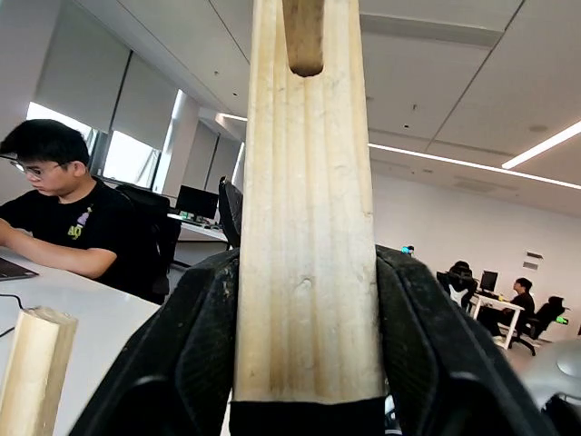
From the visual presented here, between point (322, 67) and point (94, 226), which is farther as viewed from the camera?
point (94, 226)

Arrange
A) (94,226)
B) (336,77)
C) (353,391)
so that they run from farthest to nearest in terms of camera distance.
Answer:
(94,226), (336,77), (353,391)

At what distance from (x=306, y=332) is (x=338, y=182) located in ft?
0.141

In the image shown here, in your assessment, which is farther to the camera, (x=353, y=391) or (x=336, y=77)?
(x=336, y=77)

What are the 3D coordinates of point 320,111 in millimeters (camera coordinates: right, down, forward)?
(7, -39, 86)

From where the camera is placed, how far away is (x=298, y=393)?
68mm

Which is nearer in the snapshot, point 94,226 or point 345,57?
point 345,57

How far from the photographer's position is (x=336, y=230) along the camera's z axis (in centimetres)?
7.7

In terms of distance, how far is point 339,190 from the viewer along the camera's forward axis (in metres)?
0.080

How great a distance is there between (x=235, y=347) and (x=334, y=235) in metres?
0.039

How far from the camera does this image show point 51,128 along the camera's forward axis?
88.2cm

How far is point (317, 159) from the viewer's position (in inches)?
3.24

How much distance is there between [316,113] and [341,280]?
0.169ft

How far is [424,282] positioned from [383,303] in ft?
0.041

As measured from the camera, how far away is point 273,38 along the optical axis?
0.092m

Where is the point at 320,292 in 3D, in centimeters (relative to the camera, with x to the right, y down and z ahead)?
(0.6, 1.5, 7.2)

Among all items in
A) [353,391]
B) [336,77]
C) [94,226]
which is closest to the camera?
[353,391]

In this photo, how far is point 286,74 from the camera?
0.089m

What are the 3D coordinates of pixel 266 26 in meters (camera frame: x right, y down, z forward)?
(-0.011, -0.071, 0.094)

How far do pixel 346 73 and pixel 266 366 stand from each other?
0.091 metres

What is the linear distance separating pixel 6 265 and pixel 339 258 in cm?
110.2

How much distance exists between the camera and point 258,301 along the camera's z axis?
73 mm

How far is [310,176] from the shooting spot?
0.081m
